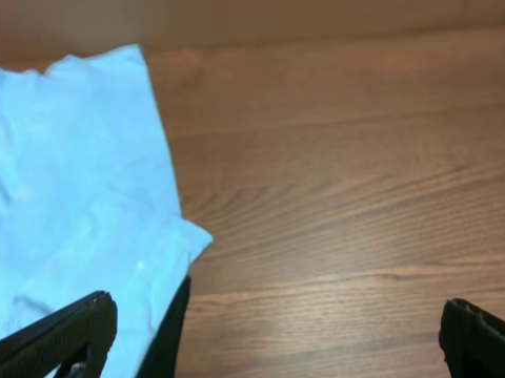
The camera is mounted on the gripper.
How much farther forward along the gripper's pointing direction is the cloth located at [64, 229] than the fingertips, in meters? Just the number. 0.253
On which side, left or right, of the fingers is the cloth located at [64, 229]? left
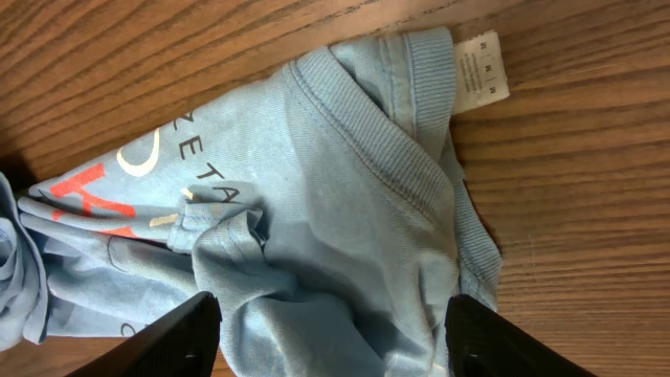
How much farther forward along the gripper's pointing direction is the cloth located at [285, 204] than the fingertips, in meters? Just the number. 0.073
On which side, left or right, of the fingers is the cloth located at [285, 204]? left
